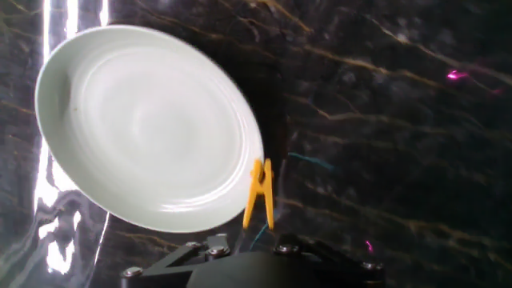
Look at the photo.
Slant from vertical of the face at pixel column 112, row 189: 76°
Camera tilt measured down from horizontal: 72°
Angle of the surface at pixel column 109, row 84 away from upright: 81°
